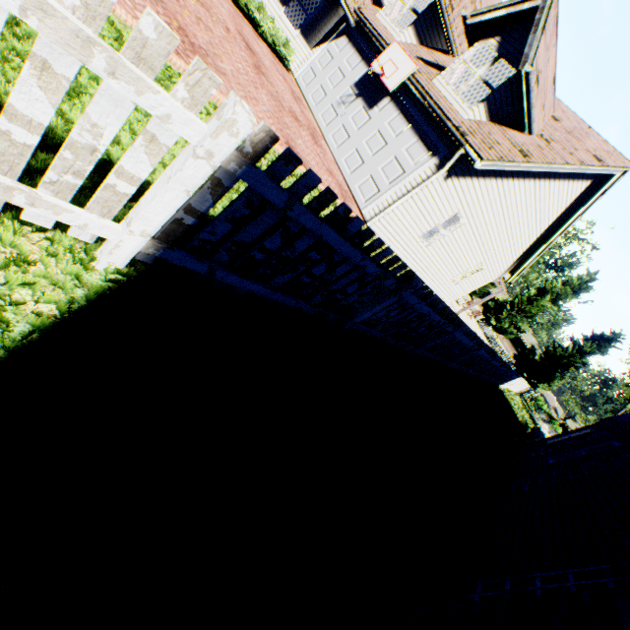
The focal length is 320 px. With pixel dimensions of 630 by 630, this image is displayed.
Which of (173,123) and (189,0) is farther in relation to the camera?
(189,0)

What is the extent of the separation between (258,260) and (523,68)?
1015cm

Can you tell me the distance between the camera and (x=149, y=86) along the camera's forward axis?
4.24 ft

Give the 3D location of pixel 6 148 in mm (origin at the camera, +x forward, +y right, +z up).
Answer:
(1367, -1339, 724)

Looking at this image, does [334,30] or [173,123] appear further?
[334,30]

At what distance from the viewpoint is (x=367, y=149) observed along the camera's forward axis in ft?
36.3

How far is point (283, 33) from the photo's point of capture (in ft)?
43.4

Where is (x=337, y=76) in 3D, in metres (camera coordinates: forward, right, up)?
(12.84, 0.90, 9.73)

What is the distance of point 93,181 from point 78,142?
37.5 inches

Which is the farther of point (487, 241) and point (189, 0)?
point (487, 241)

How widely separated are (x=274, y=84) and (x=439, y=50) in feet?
23.3

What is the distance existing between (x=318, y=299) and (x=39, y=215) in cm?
229

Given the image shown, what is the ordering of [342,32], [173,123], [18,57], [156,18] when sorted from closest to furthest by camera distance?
[156,18] → [173,123] → [18,57] → [342,32]

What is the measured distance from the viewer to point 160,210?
1.75 metres

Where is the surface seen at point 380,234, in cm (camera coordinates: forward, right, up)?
(1072, 223, 273)

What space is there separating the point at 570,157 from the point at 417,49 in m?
6.73

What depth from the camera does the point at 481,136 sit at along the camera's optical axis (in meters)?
9.09

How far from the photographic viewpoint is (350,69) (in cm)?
1247

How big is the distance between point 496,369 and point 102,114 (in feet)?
44.7

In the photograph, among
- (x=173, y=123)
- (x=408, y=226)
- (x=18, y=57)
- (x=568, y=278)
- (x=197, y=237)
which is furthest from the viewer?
(x=568, y=278)

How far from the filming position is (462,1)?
11461mm

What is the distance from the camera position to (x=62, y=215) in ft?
5.45

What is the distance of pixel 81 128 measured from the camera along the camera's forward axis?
138cm
